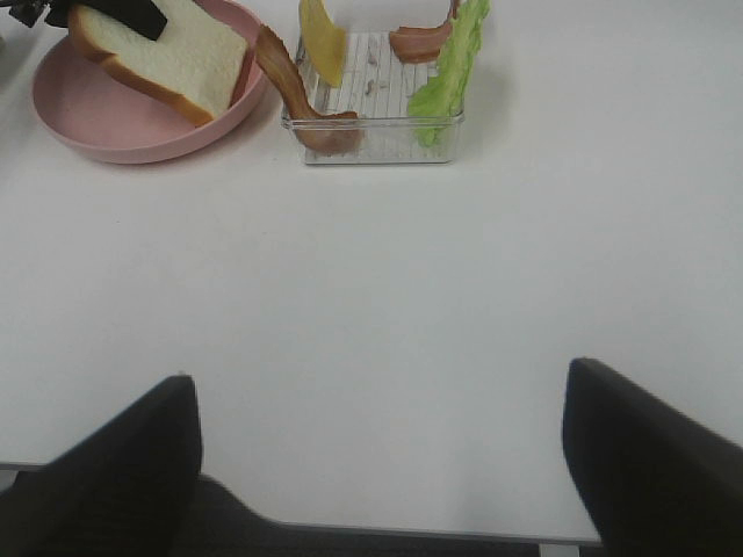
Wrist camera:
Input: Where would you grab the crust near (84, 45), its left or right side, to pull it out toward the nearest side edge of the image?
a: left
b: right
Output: a: left
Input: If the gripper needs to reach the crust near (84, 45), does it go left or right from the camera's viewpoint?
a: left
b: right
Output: a: left
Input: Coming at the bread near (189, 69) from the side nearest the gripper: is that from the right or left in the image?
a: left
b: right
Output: b: right
